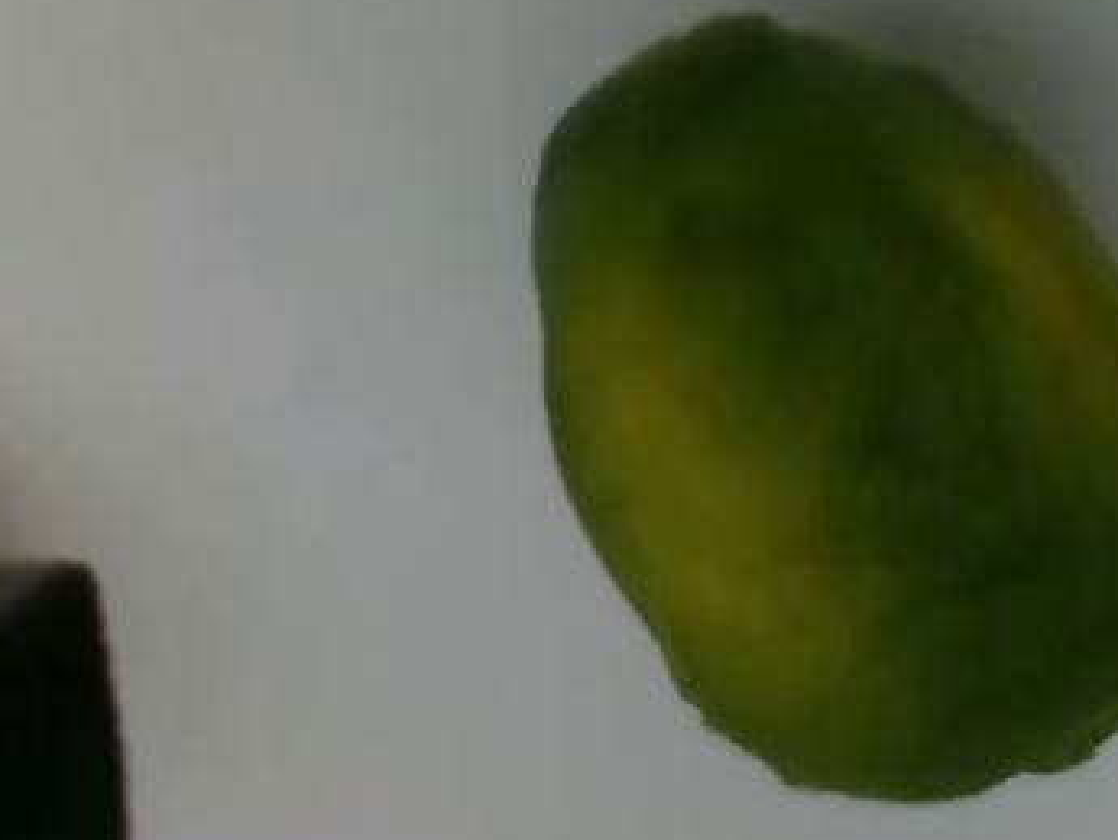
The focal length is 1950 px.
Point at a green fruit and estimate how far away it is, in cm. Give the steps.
Position in the image: (879, 439)
Opposite edges: (639, 56), (1071, 765)
Size in the image = sqrt((1071 - 639)**2 + (765 - 56)**2) = 830 px
Actual size ~ 8.6 cm
Depth = focal length * actual size / size in the image = 1950 * 8.6 / 830 = 20.2 cm
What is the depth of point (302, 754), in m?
0.253
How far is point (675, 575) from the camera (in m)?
0.195
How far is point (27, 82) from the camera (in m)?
0.239
